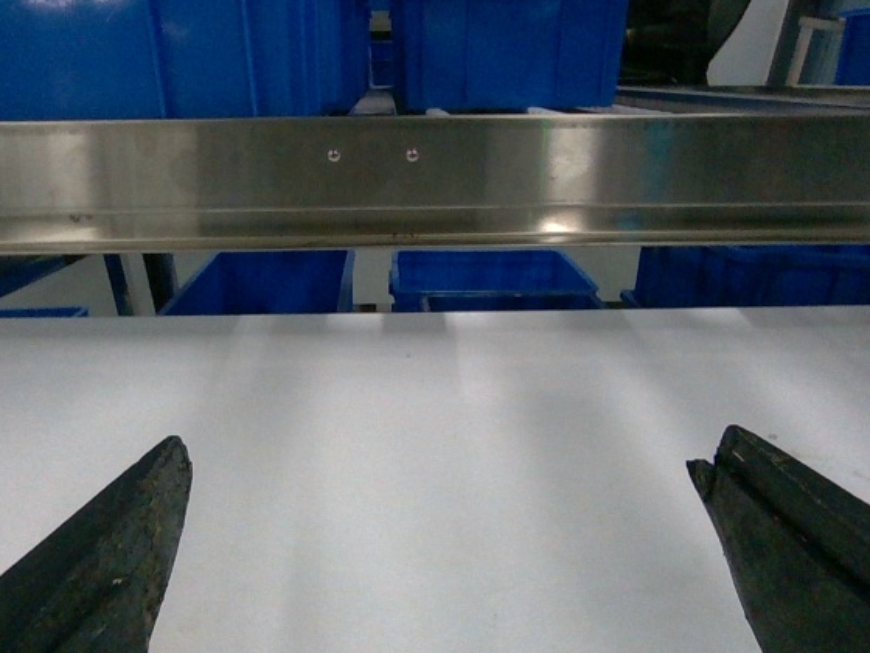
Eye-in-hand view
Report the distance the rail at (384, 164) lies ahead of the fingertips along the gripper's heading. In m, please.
0.381m.

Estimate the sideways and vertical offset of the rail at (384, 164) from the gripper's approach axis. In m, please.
0.016m to the left; 0.066m down.

